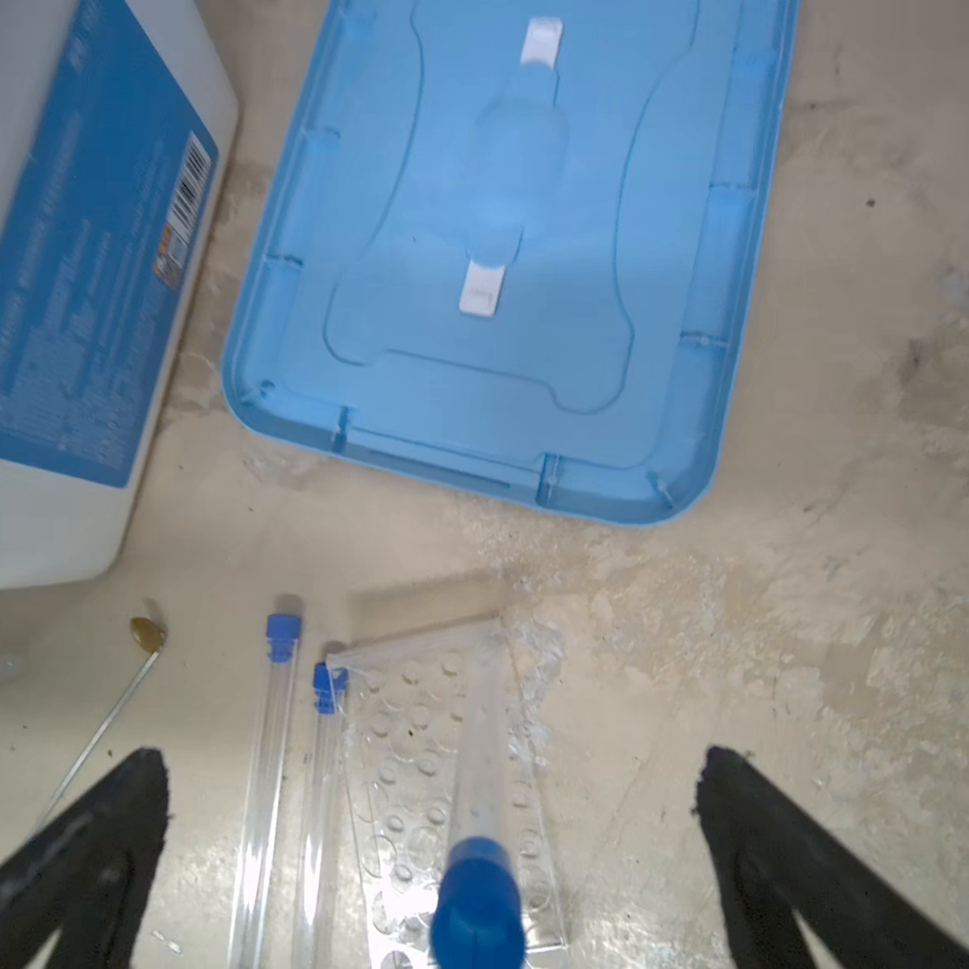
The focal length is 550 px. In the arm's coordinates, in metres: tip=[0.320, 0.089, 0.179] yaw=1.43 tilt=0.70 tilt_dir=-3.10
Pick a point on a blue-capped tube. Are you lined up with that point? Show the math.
Blue-capped tube: at (477, 907)
Going straight down, the gripper lands at: (481, 676)
Gap right in the image ≈ 0.008 m
Gap up in the image ≈ -0.018 m
Image right, in the arm's axes = (cos(yaw), sin(yaw)) = (cos(1.43), sin(1.43)) = (0.140, 0.990)
Image up, in the arm's axes = (-sin(yaw), cos(yaw)) = (-0.990, 0.140)
Move = gap right * image right + gap up * image up = 0.008 * (0.140, 0.990) + (-0.018) * (-0.990, 0.140) = (0.019, 0.005) m
Goal = tip + move = (0.320, 0.089) + (0.019, 0.005) = (0.339, 0.094) m
Distance to move = sqrt(0.019^2 + 0.005^2) = 0.01965 m
Lined up (within 0.02 m)? 0.01965 < 0.02, so yes
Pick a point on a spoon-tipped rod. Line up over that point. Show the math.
Spoon-tipped rod: at (104, 721)
Going straight down, the gripper lands at: (481, 676)
Gap right in the image ≈ -0.191 m
Gap up in the image ≈ -0.023 m
Image right, in the arm's axes = (cos(yaw), sin(yaw)) = (cos(1.43), sin(1.43)) = (0.140, 0.990)
Image up, in the arm's axes = (-sin(yaw), cos(yaw)) = (-0.990, 0.140)
Move = gap right * image right + gap up * image up = -0.191 * (0.140, 0.990) + (-0.023) * (-0.990, 0.140) = (-0.004, -0.192) m
Goal = tip + move = (0.320, 0.089) + (-0.004, -0.192) = (0.316, -0.103) m
Distance to move = sqrt((-0.004)^2 + (-0.192)^2) = 0.192 m
Lined up before the move (within 0.02 m)? 0.192 >= 0.02, so no
